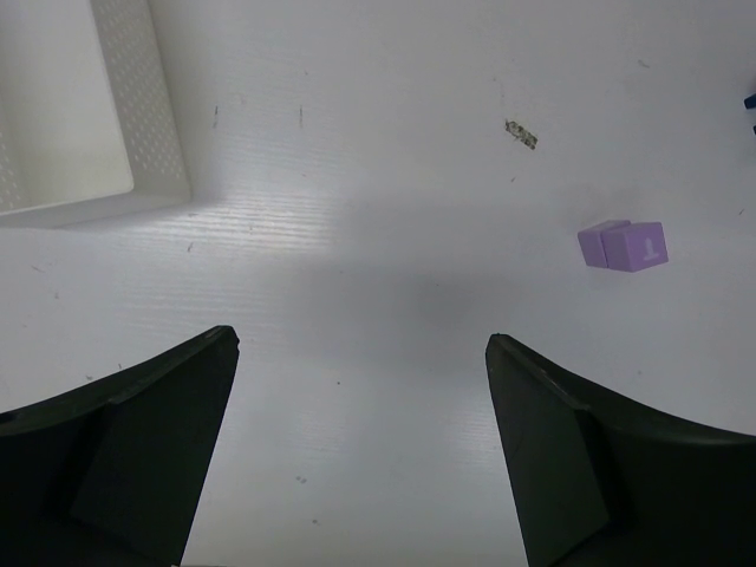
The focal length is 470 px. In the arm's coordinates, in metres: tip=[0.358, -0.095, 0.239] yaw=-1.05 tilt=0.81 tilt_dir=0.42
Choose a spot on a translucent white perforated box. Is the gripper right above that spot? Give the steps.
Translucent white perforated box: pixel (90, 150)
Spot straight below the gripper: (343, 286)
Gap right in the picture: about -0.191 m
Gap up in the picture: about 0.104 m
Picture right, in the arm's axes = (cos(yaw), sin(yaw)) = (cos(-1.05), sin(-1.05)) = (0.498, -0.867)
Picture up, in the arm's axes = (-sin(yaw), cos(yaw)) = (0.867, 0.498)
Move = gap right * picture right + gap up * picture up = -0.191 * (0.498, -0.867) + 0.104 * (0.867, 0.498) = (-0.005, 0.217) m
Goal = tip + move = (0.358, -0.095) + (-0.005, 0.217) = (0.353, 0.122) m
Distance to move = sqrt((-0.005)^2 + 0.217^2) = 0.217 m
Lined up (within 0.02 m)? 0.217 >= 0.02, so no
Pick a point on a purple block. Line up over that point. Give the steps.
Purple block: pixel (636, 247)
Spot straight below the gripper: (343, 286)
Gap right in the picture: about 0.205 m
Gap up in the picture: about 0.032 m
Picture right, in the arm's axes = (cos(yaw), sin(yaw)) = (cos(-1.05), sin(-1.05)) = (0.498, -0.867)
Picture up, in the arm's axes = (-sin(yaw), cos(yaw)) = (0.867, 0.498)
Move = gap right * picture right + gap up * picture up = 0.205 * (0.498, -0.867) + 0.032 * (0.867, 0.498) = (0.130, -0.162) m
Goal = tip + move = (0.358, -0.095) + (0.130, -0.162) = (0.488, -0.257) m
Distance to move = sqrt(0.130^2 + (-0.162)^2) = 0.208 m
Lined up to begin with (within 0.02 m)? 0.208 >= 0.02, so no
